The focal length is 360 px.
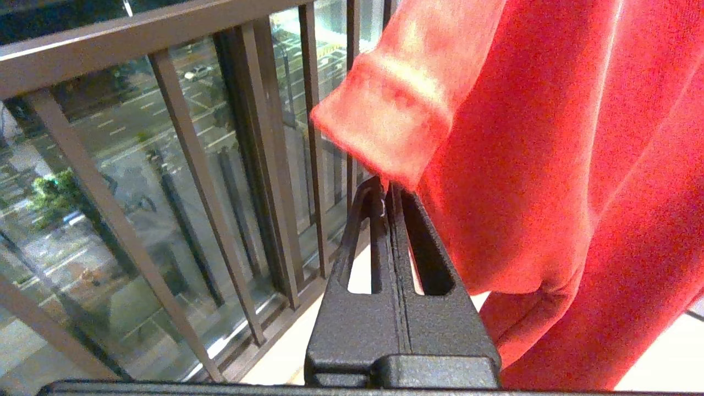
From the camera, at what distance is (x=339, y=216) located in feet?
3.438

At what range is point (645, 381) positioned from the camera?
1196 mm

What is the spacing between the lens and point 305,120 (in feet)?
2.485

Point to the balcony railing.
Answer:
(182, 181)
